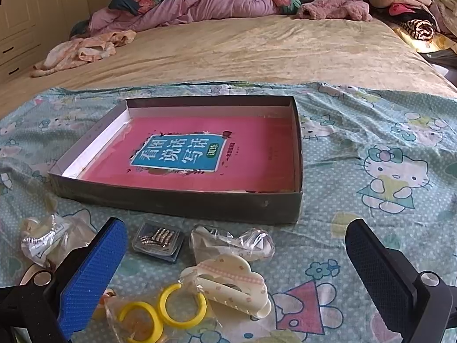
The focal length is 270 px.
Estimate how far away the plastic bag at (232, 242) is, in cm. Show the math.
Real size ≈ 7.3 cm
Edges: (191, 244), (273, 242)
Size in the image = √((273 − 191)² + (244 − 242)²) = 82 px
Distance from the camera = focal length × real size / size in the image = 270 × 7.3 / 82 = 24.0 cm
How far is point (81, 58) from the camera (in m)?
0.977
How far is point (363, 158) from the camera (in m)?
0.312
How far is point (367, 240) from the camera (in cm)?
8.3
